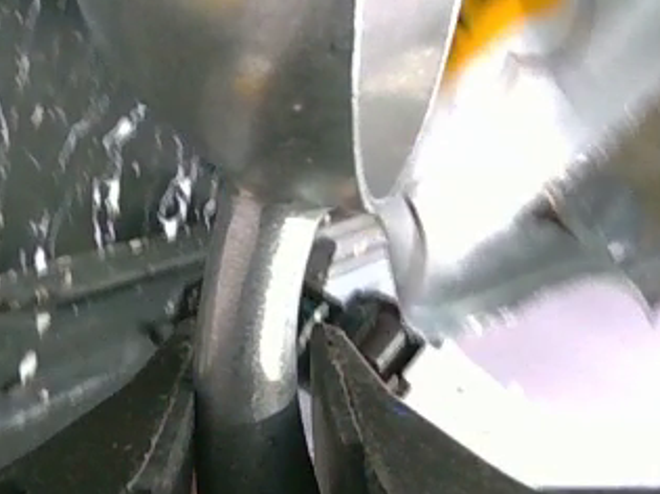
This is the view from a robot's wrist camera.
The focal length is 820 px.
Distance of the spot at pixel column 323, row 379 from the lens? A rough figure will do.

About 11 centimeters from the camera.

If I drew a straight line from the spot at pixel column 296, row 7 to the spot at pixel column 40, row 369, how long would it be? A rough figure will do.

About 43 centimeters.

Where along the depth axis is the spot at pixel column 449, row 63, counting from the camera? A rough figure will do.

I'd estimate 25 centimeters.

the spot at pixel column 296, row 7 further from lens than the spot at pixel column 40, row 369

no

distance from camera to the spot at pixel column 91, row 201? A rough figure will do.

Close to 45 centimeters.

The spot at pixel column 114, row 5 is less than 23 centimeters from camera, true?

yes

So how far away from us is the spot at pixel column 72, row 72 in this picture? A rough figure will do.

39 centimeters from the camera.

